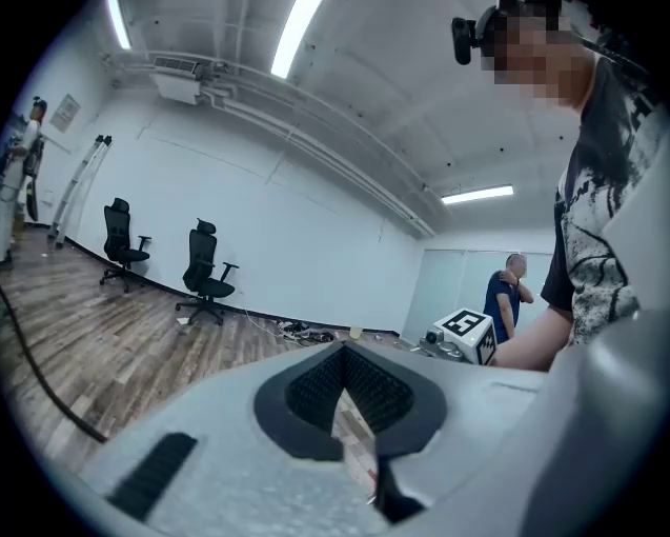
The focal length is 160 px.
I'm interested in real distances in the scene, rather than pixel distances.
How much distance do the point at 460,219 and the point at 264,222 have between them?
4.227 metres

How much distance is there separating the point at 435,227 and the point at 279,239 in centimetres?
383.2

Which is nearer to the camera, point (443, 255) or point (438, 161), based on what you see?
point (438, 161)

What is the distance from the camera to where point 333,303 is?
9.933 feet

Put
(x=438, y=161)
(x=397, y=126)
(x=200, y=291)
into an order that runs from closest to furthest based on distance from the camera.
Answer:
1. (x=200, y=291)
2. (x=397, y=126)
3. (x=438, y=161)

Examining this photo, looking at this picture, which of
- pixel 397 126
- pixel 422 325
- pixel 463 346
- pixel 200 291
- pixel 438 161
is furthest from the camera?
pixel 422 325

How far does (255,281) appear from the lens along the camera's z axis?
2364mm

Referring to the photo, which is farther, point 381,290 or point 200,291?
point 381,290

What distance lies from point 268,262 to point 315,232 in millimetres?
941

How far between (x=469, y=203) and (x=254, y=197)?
15.039ft

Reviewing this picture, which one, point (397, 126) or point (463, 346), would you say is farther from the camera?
point (397, 126)

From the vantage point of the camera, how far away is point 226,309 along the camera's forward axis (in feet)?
7.124

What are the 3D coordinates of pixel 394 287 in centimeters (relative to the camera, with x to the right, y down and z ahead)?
(147.1, 48.3, 375.2)

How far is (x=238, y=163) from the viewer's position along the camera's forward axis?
2.037m

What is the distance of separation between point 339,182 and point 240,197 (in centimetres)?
180.0

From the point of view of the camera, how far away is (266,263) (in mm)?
2421

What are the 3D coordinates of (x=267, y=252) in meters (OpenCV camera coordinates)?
(-1.065, -0.256, 2.414)

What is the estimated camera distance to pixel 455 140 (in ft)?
6.047

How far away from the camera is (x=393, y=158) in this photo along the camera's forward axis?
2706 millimetres

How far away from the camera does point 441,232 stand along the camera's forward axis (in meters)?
3.555

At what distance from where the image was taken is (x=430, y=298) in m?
3.380

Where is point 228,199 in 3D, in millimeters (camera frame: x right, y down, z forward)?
(-1617, -1038, 2059)

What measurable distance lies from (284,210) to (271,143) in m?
1.232
